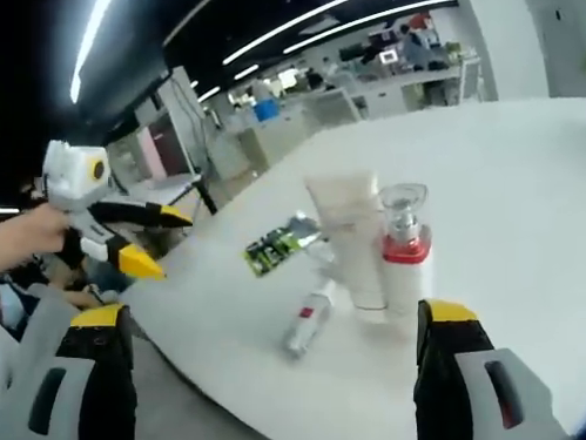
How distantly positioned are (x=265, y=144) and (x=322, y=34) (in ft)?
11.130

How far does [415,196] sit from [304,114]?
2598 mm

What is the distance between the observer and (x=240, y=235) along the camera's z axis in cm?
59.3

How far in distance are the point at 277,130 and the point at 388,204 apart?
113.58 inches

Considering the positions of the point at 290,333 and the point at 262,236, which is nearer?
the point at 290,333

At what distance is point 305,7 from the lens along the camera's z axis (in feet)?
10.902

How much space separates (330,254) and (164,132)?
25.10 inches

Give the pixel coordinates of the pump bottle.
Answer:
(406, 264)

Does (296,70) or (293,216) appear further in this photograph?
(296,70)

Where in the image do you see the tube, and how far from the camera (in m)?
[350, 237], 0.210 m

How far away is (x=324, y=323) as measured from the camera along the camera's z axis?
0.295 metres

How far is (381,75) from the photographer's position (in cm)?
352.8

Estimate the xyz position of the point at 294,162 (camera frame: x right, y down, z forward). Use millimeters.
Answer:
(6, -222, 949)

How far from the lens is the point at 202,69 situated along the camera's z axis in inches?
181.74

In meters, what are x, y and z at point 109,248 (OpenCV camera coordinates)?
(-0.172, 0.031, 0.190)

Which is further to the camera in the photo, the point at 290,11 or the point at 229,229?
the point at 290,11

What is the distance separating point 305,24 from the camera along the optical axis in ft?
13.208

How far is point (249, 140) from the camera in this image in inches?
134.33

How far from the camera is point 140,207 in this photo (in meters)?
0.275
